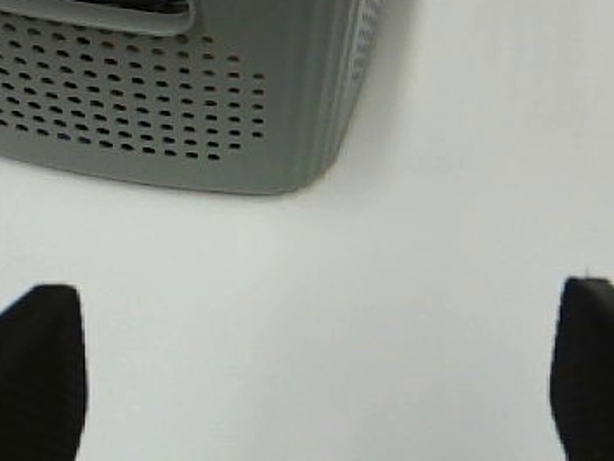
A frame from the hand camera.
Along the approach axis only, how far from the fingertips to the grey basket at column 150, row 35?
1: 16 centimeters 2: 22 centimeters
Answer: 2
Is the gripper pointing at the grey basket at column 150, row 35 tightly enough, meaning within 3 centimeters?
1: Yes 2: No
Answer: 2
